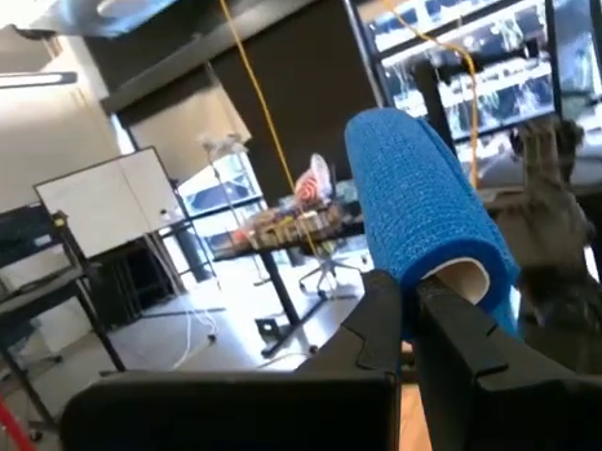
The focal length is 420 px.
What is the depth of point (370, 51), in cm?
335.3
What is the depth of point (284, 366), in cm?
280.7
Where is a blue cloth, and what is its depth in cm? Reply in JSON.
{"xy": [429, 224], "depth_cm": 10.9}
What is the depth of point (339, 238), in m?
2.383
